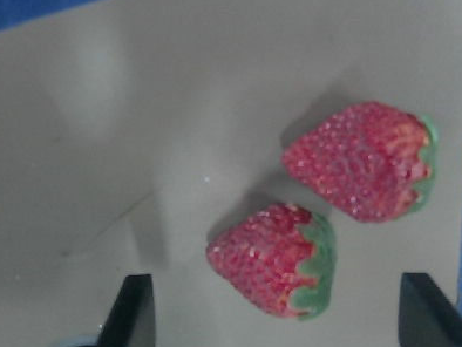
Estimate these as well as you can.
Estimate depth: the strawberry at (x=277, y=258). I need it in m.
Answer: I'd estimate 0.142 m.
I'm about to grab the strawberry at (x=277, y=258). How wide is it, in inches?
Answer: I'd put it at 1.2 in.
